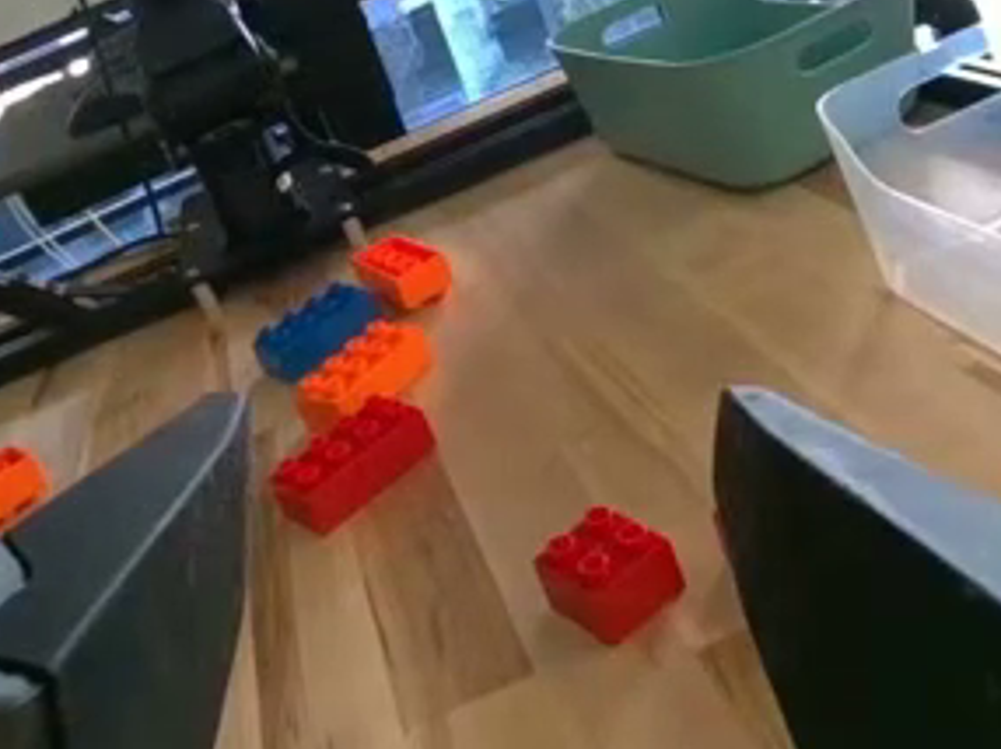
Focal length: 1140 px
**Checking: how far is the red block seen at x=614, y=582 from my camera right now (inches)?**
About 13.3 inches

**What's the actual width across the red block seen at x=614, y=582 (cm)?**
About 3.8 centimeters

